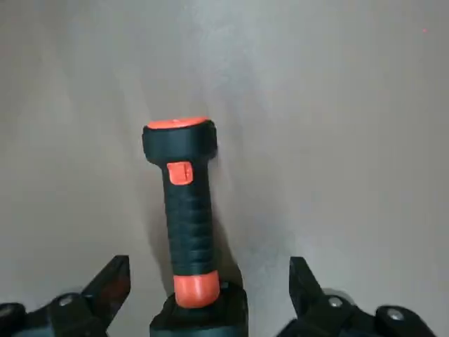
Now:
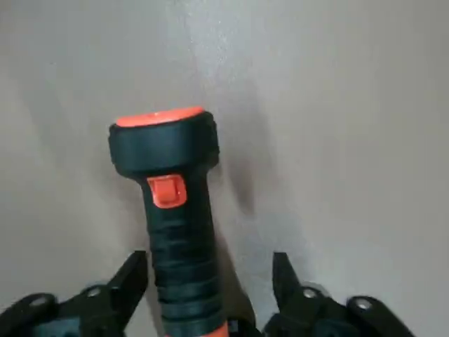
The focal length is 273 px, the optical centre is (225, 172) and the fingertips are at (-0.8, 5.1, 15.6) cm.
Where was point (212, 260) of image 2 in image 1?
[209, 226]
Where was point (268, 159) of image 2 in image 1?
[258, 155]
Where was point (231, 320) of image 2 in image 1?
[223, 281]
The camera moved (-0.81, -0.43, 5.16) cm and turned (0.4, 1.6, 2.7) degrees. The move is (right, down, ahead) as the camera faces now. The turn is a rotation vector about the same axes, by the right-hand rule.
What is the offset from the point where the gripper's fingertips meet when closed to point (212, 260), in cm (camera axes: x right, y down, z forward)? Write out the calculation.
In image 1: (209, 226)
Lens distortion: small
Without the rotation = (209, 226) rotated by (-0.4, -1.6, -2.7) degrees = (204, 229)
Parallax in y = 229 - 260 = -31 px
Pixels from centre = 229 - 172 = 57 px
Depth = (focal length * move down - pixels from centre * move ahead) / parallax = (273 * (-0.43) - 57 * 5.16) / (-31) = (-117.39 - 294.12) / (-31) = -411.51 / (-31) = 13.3 cm
Right of the camera = (x - centre x) * depth / focal length = (212 - 225) * 13.3 / 273 = -0.6 cm
Down from the camera = (y - centre y) * depth / focal length = (260 - 172) * 13.3 / 273 = 4.3 cm
From the fingertips = (right, down, depth) - fingertips = (-0.6, 4.3, 13.3) - (-0.8, 5.1, 15.6) = (0.2, -0.8, -2.3) cm
If I closed now, would that point be between the fingertips? maybe
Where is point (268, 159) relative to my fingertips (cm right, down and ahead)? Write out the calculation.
In image 1: (258, 155)
Lens distortion: small
Without the rotation = (258, 155) rotated by (-0.4, -1.6, -2.7) degrees = (249, 156)
Parallax in x = 249 - 268 = -19 px
Pixels from centre = 249 - 225 = 24 px
Depth = (focal length * move right - pixels from centre * move ahead) / parallax = (273 * (-0.81) - 24 * 5.16) / (-19) = (-221.13 - 123.84) / (-19) = -344.97 / (-19) = 18.2 cm
Right of the camera = (x - centre x) * depth / focal length = (268 - 225) * 18.2 / 273 = 2.9 cm
Down from the camera = (y - centre y) * depth / focal length = (159 - 172) * 18.2 / 273 = -0.9 cm
From the fingertips = (right, down, depth) - fingertips = (2.9, -0.9, 18.2) - (-0.8, 5.1, 15.6) = (3.7, -6.0, 2.6) cm
If I closed now, would that point be between the fingertips? no
